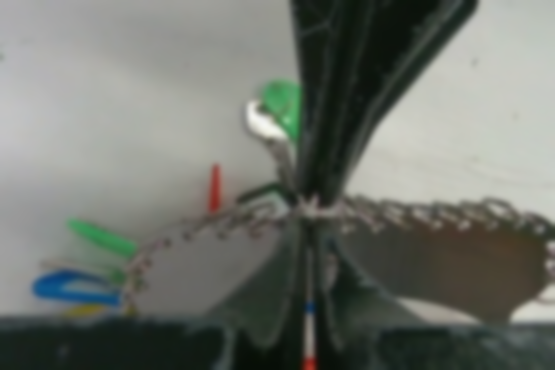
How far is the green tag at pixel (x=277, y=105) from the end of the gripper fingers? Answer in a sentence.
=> The distance from the fingertips to the green tag at pixel (x=277, y=105) is 10.7cm.
